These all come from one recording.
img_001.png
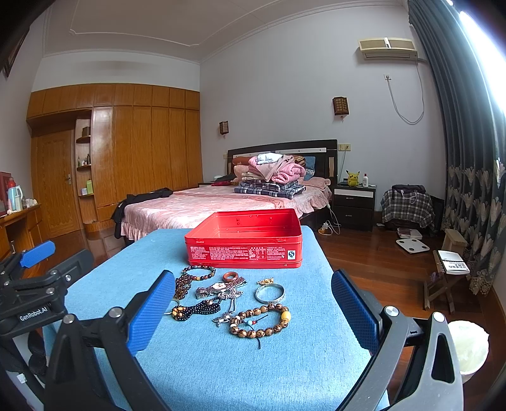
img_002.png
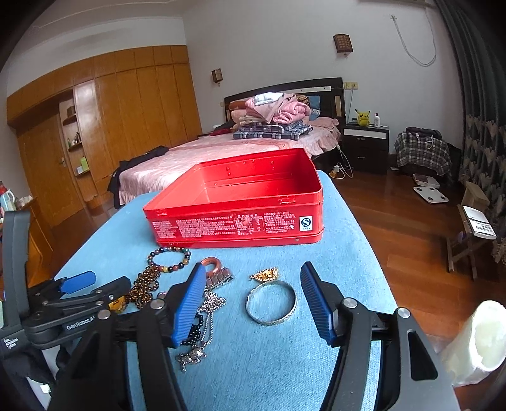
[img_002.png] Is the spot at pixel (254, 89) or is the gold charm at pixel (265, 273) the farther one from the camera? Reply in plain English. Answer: The spot at pixel (254, 89).
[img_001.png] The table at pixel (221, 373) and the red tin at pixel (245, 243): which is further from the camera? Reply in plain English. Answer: The red tin is more distant.
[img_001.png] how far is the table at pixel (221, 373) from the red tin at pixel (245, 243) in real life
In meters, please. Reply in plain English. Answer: That's roughly 0.24 m.
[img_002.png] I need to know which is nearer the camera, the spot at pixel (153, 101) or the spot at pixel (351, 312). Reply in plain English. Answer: The spot at pixel (351, 312) is nearer the lens.
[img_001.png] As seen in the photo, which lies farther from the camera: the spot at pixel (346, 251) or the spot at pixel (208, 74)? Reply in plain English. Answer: The spot at pixel (208, 74) is the farther one.
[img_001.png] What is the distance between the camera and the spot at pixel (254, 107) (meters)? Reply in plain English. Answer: About 2.88 m from the camera.
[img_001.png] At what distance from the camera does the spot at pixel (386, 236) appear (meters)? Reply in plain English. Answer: Around 1.67 m.
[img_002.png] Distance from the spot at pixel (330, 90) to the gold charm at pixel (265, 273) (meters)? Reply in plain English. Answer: About 2.37 m, straight-line.
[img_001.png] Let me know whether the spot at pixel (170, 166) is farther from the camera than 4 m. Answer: nope
